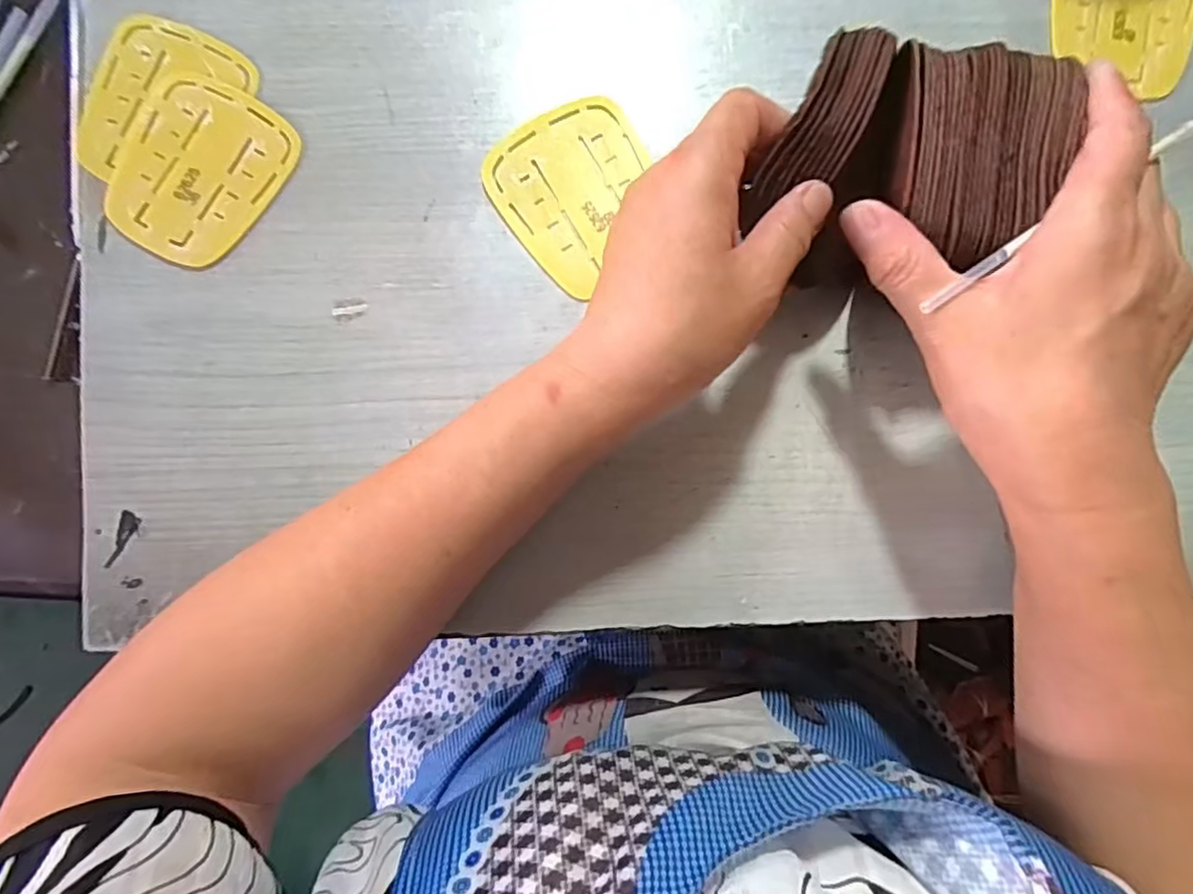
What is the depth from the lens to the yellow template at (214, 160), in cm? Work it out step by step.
Edge pixels: (247, 92), (149, 253)
Actual size across the line of sight: about 8.7 cm
Apparent size = sqrt((247 - 149)^2 + (253 - 92)^2) = 188 px
Focal length: about 640 px
Depth = focal length * actual size / apparent size = 640 * 8.7 / 188 = 29.6 cm
